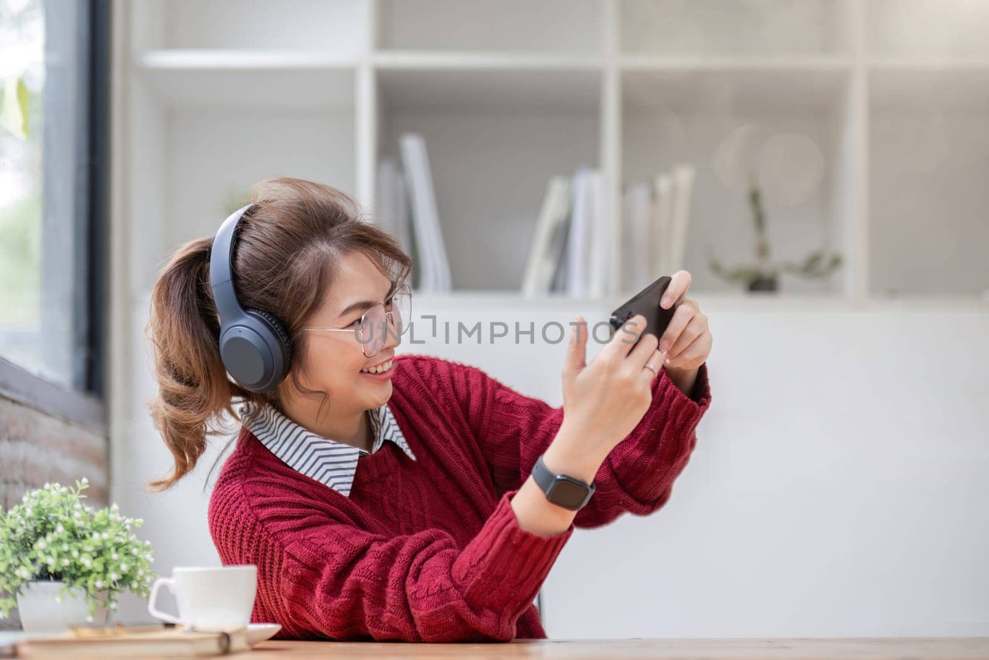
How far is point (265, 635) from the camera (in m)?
2.04
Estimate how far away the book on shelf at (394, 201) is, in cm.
304.1
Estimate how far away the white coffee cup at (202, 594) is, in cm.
199.8
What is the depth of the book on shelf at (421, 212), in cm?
303.6
